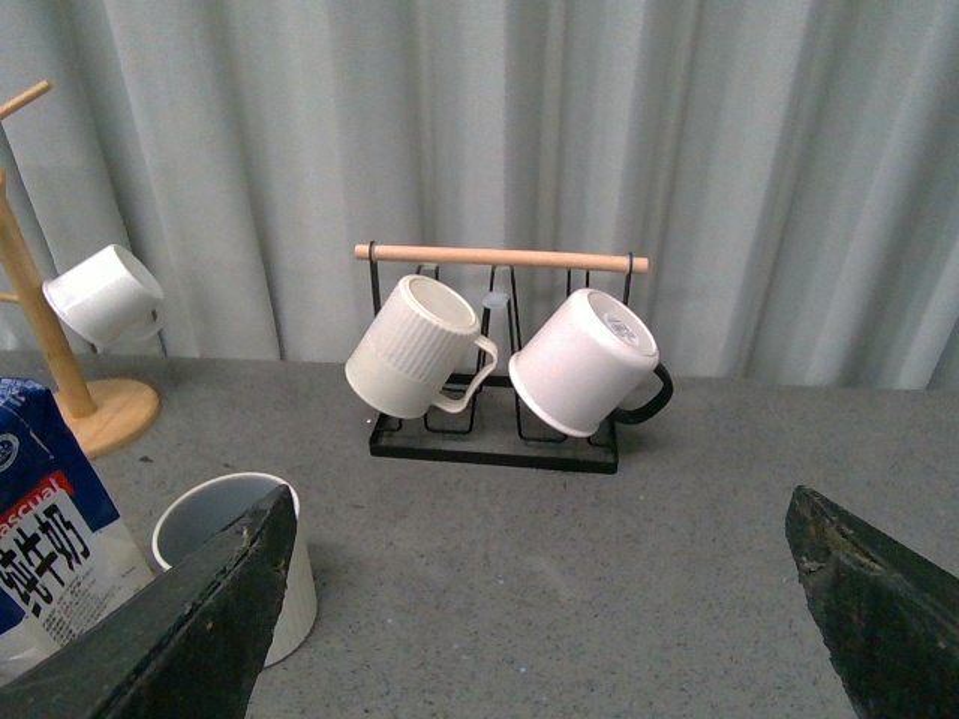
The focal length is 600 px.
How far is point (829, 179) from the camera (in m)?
0.593
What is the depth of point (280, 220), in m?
0.632
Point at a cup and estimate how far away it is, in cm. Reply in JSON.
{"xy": [400, 366], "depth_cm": 47.5}
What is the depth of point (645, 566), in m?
0.441
